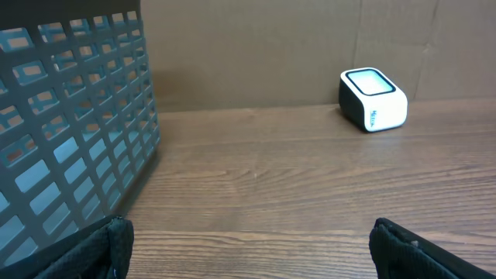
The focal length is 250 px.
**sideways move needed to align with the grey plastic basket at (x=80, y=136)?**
left: 157 millimeters

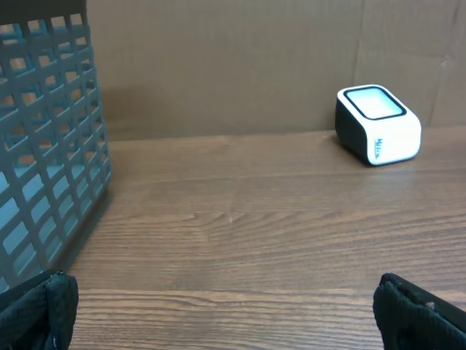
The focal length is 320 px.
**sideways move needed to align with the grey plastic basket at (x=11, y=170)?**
left: 157 millimeters

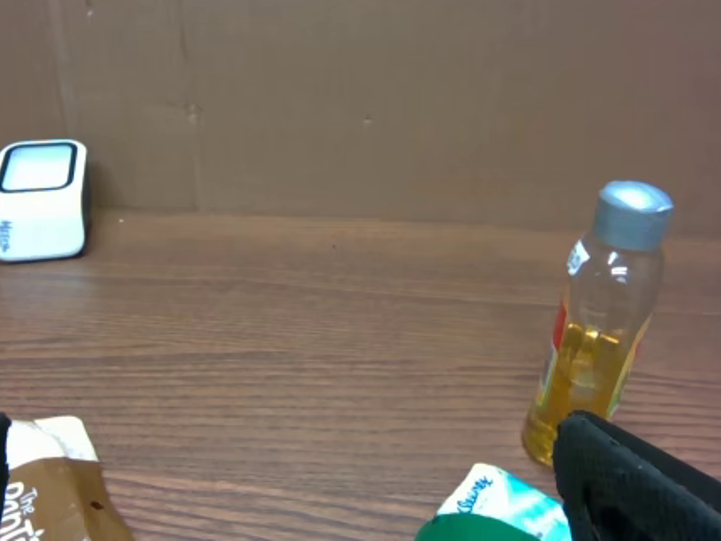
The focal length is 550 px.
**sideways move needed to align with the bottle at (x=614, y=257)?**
right: 155 millimeters

